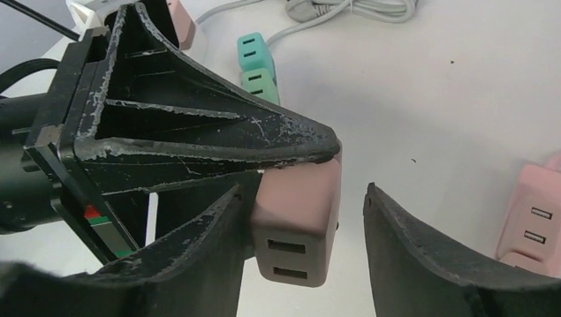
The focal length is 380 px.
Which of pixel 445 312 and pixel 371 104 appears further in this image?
pixel 371 104

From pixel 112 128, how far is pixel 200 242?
0.059 m

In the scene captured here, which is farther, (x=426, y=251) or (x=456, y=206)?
(x=456, y=206)

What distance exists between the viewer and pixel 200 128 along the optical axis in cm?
14.0

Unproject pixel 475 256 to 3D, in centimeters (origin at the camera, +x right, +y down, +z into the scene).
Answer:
(4.3, 2.2, 8.1)

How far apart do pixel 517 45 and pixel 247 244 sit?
0.401 metres

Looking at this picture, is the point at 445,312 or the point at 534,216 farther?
the point at 534,216

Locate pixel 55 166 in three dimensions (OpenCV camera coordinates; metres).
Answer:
(-0.070, 0.002, 0.125)

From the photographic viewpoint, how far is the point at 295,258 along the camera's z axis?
130 millimetres

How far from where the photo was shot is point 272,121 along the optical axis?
14.1cm

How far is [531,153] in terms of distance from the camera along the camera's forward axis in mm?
330

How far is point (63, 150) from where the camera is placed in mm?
115

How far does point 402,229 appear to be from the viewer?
0.098m

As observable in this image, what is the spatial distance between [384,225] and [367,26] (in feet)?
1.326

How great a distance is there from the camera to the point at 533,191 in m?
0.287

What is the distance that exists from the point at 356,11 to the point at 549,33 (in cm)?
21.8

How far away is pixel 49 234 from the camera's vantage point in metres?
0.414

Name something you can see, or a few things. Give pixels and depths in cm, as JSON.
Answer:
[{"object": "plug", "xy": [299, 229], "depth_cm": 12.1}]
